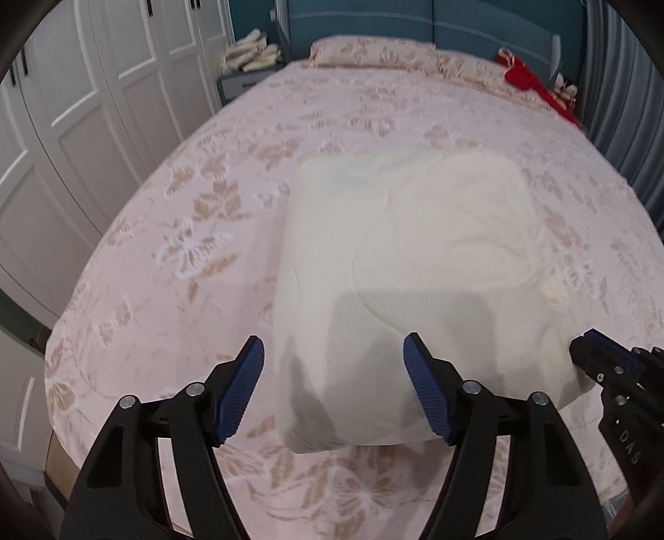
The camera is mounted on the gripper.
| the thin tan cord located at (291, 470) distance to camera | can't see any thin tan cord |
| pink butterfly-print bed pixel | (165, 232) |
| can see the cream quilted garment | yes |
